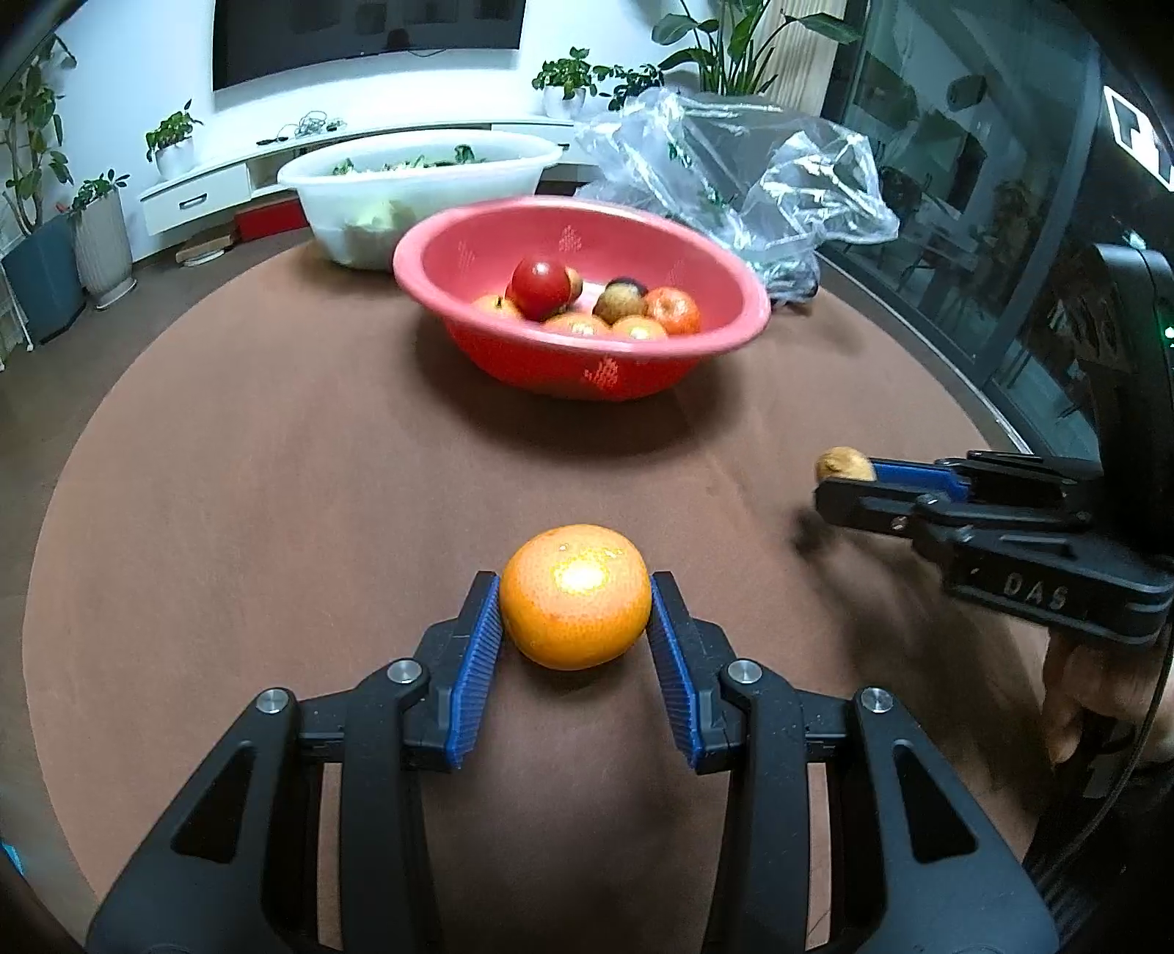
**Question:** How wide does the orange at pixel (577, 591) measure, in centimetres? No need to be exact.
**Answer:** Somewhere near 4 centimetres.

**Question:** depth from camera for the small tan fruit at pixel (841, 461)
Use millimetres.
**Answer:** Roughly 156 millimetres.

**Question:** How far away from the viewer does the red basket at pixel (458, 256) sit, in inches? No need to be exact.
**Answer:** 10 inches.

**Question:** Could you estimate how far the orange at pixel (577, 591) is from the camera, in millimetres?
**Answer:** The camera is 101 millimetres from the orange at pixel (577, 591).

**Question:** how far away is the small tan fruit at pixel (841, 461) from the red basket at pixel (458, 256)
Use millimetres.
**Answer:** Estimated: 230 millimetres.

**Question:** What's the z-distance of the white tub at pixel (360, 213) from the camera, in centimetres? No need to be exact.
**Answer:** Around 24 centimetres.

